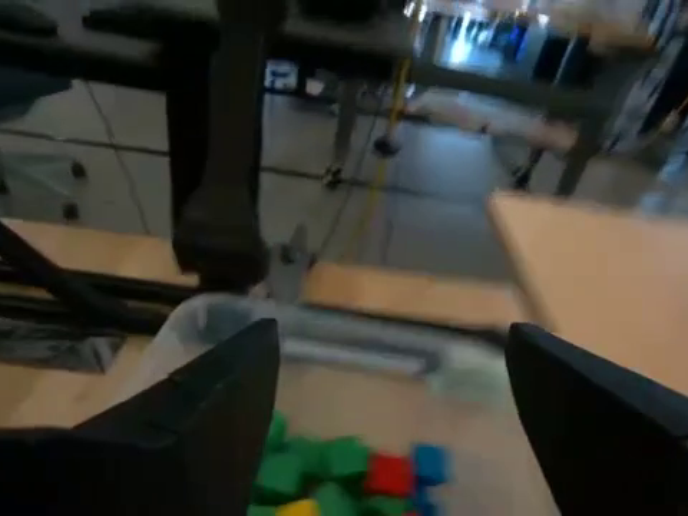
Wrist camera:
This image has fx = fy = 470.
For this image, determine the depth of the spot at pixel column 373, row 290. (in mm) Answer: 634 mm
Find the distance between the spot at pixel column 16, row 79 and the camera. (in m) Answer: 1.678 m
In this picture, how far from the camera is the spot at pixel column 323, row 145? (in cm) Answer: 309.6 cm
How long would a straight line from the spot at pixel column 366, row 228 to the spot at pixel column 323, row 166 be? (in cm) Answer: 73.3 cm
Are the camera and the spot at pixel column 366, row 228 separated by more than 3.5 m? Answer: No
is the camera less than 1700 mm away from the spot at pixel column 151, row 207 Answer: No
